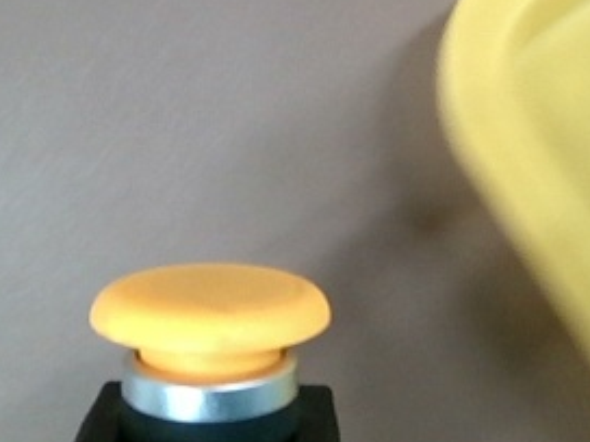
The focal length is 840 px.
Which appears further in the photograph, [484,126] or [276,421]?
[484,126]

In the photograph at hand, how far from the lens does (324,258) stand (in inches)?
9.10

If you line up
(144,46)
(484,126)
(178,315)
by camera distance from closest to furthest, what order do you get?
(178,315), (484,126), (144,46)

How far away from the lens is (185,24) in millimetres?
225

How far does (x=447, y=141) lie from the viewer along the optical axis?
22.7 cm

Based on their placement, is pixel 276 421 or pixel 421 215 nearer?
pixel 276 421

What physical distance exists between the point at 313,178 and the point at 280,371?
0.331ft

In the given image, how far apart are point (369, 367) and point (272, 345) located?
0.357 feet

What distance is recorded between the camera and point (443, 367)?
0.766 ft

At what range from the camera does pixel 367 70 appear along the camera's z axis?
22.5 centimetres

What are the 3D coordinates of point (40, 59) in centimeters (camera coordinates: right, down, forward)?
(-7.0, -4.5, 22.7)

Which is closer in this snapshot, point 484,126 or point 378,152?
point 484,126

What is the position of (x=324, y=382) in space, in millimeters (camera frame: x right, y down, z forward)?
(8, 43, 235)

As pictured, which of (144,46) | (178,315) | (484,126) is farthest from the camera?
(144,46)

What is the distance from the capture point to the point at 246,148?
228mm

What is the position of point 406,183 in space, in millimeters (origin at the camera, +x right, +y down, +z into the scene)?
(30, -11, 228)

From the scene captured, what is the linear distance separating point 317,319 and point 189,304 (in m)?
0.021

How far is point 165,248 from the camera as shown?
232 millimetres

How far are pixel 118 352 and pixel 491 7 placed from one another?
0.441 feet

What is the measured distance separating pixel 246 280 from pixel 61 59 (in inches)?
4.47

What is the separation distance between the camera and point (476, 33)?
0.634 ft

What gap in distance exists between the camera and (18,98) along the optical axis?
0.228 metres
